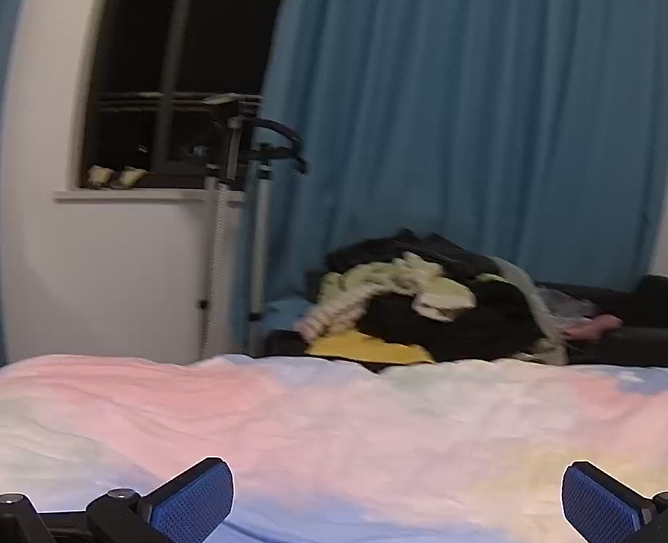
Ranking pixel [460, 508] and the pastel bedspread at [333, 431] by distance from the camera, which comes out farther? Return JSON.
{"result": "pastel bedspread at [333, 431]"}
Which of these two is further from the camera: the blue curtains at [471, 87], pixel [72, 491]? Return JSON.
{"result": "blue curtains at [471, 87]"}
Estimate depth: pixel [530, 426]. (in metres) Return JSON.
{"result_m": 0.68}
